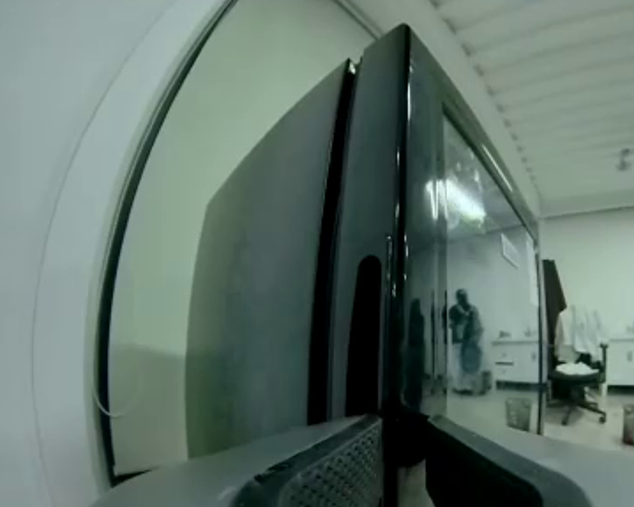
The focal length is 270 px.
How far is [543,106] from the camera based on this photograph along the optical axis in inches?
72.23

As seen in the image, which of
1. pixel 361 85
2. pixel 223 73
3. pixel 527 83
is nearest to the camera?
pixel 361 85

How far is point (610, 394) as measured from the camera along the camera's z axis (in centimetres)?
164.9

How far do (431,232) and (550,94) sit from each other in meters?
2.945

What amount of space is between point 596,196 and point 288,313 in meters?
4.764

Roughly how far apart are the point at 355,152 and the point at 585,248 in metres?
4.452

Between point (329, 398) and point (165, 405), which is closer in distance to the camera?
point (329, 398)

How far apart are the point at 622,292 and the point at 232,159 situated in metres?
4.412

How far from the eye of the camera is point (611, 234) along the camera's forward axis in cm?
232.6

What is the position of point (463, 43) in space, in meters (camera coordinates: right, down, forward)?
(1.013, -1.716, 1.636)

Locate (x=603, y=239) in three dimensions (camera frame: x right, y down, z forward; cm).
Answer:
(394.5, -35.1, 240.7)

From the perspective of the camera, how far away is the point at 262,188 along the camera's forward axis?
0.666 feet

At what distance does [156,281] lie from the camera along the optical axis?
68.8 cm

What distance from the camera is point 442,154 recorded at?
5.06 inches

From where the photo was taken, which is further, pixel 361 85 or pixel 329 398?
pixel 361 85

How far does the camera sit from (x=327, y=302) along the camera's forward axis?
0.123m

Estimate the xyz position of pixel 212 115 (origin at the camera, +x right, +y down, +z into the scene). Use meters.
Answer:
(-0.347, -0.439, 0.845)

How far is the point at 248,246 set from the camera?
0.650ft

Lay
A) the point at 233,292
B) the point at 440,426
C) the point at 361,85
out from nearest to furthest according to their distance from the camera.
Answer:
the point at 440,426
the point at 361,85
the point at 233,292

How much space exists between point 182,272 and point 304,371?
0.706 m

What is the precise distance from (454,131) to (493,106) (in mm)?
2821

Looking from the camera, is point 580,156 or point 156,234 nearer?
point 156,234

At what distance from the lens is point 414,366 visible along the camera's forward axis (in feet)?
0.312
